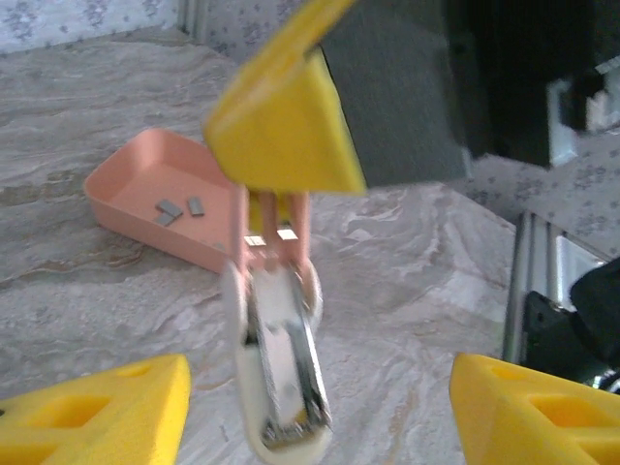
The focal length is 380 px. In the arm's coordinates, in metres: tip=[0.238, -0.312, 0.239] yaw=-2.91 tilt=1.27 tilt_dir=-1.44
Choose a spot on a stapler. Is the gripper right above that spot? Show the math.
Stapler: at (280, 357)
Where the gripper would land: (287, 423)
Gap right in the picture ≈ -0.006 m
Gap up in the picture ≈ 0.016 m
Picture right, in the arm's axes = (cos(yaw), sin(yaw)) = (cos(-2.91), sin(-2.91)) = (-0.973, -0.230)
Picture up, in the arm's axes = (-sin(yaw), cos(yaw)) = (0.230, -0.973)
Move = gap right × picture right + gap up × picture up = -0.006 × (-0.973, -0.230) + 0.016 × (0.230, -0.973) = (0.010, -0.014) m
Goal = tip + move = (0.238, -0.312) + (0.010, -0.014) = (0.248, -0.326) m
Length of the move = √(0.010² + (-0.014)²) = 0.017 m
Lined up (within 0.02 m)? 0.017 < 0.02, so yes
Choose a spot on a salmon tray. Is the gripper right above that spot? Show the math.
Salmon tray: at (126, 179)
Where the gripper would land: (287, 423)
Gap right in the picture ≈ -0.153 m
Gap up in the picture ≈ 0.287 m
Picture right, in the arm's axes = (cos(yaw), sin(yaw)) = (cos(-2.91), sin(-2.91)) = (-0.973, -0.230)
Picture up, in the arm's axes = (-sin(yaw), cos(yaw)) = (0.230, -0.973)
Move = gap right × picture right + gap up × picture up = -0.153 × (-0.973, -0.230) + 0.287 × (0.230, -0.973) = (0.215, -0.244) m
Goal = tip + move = (0.238, -0.312) + (0.215, -0.244) = (0.453, -0.556) m
Length of the move = √(0.215² + (-0.244)²) = 0.325 m
Lined up (within 0.02 m)? 0.325 ≥ 0.02, so no
